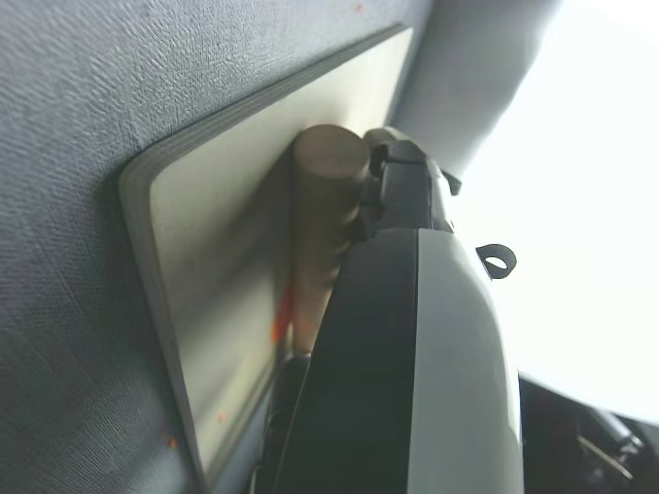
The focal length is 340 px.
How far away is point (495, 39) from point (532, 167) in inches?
5.39

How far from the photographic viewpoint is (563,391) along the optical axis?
59.3cm

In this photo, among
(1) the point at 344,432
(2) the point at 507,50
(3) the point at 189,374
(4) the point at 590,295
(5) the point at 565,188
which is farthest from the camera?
(4) the point at 590,295

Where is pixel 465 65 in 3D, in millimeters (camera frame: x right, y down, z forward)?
(106, -187, 316)

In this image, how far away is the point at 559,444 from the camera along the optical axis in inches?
19.67

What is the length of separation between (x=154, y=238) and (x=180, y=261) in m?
0.014

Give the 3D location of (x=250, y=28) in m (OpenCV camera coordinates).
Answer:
(-0.025, -0.054, 0.077)

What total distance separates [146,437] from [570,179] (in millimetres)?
424

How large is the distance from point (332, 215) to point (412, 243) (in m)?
0.045

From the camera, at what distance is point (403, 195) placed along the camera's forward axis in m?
0.095

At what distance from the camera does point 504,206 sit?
0.403 meters

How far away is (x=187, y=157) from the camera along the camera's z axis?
67mm

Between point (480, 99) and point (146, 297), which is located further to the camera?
point (480, 99)

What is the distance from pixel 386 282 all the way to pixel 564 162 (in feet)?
1.222

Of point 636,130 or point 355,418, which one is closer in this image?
point 355,418

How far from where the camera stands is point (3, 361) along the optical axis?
5.3 centimetres

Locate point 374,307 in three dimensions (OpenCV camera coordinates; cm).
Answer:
(0.4, 0.9, 6.5)

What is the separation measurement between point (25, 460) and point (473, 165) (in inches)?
15.84

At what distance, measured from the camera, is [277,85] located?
0.322 feet

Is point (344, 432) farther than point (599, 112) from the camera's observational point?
No

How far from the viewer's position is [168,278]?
78mm

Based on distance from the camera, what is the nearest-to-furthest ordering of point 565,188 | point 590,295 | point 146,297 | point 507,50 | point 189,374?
point 146,297 → point 189,374 → point 507,50 → point 565,188 → point 590,295

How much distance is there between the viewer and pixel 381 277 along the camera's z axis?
6.9cm
